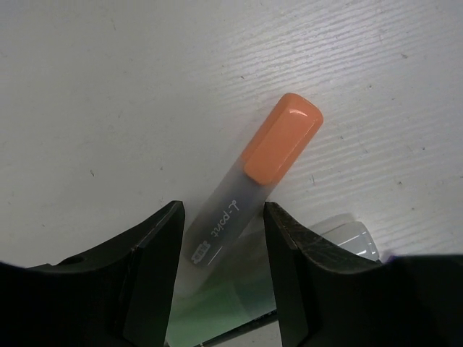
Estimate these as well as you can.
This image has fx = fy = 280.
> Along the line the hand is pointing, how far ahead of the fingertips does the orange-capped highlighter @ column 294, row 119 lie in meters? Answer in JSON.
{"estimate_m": 0.022}
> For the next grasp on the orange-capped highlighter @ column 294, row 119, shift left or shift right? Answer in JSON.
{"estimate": "right"}
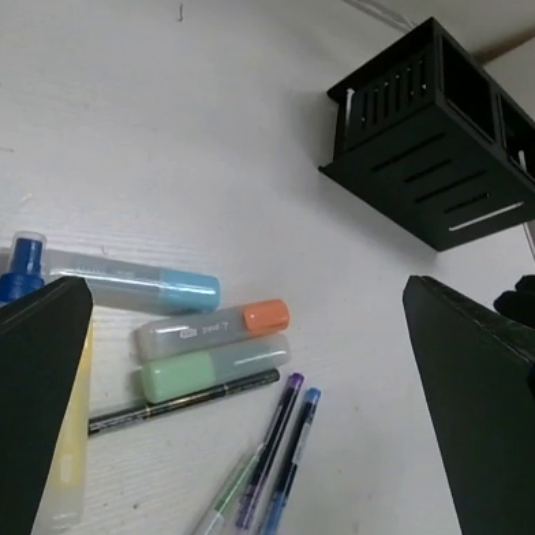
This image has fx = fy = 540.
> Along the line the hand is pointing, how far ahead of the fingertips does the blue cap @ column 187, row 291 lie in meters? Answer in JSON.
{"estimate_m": 0.102}
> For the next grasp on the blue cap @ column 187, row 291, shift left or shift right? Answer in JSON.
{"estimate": "left"}
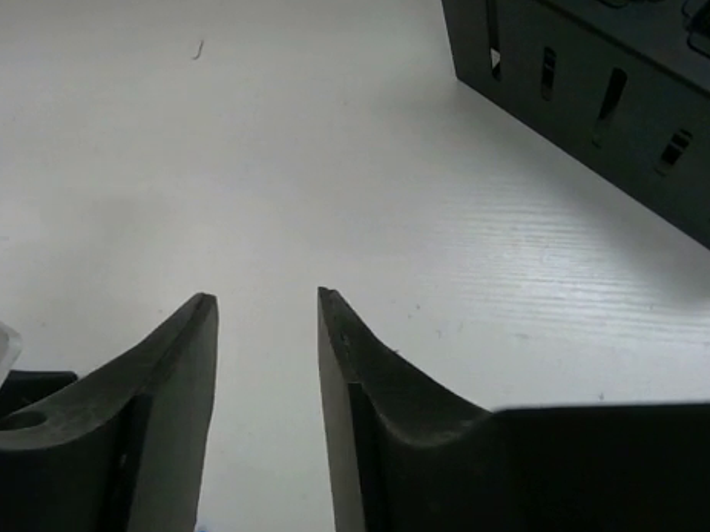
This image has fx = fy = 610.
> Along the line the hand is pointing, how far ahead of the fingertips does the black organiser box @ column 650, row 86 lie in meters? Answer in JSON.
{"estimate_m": 0.099}
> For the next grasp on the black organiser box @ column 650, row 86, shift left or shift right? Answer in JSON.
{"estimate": "right"}
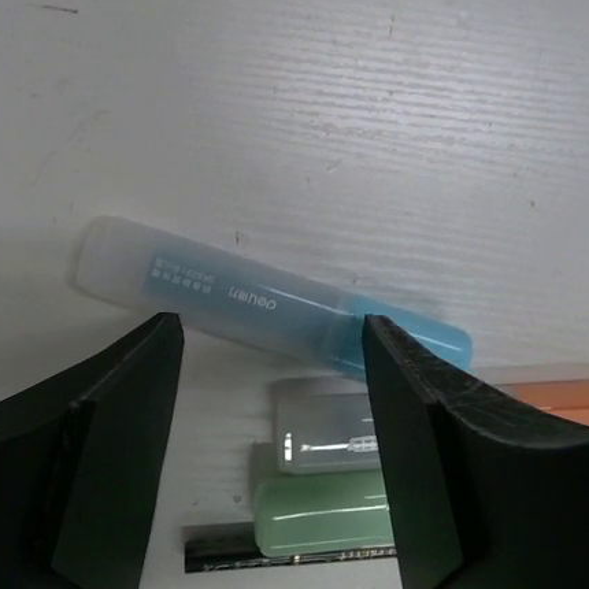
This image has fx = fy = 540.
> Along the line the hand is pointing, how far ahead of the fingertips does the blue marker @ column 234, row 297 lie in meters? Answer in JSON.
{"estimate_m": 0.007}
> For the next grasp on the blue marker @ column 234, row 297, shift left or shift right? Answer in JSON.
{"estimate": "left"}
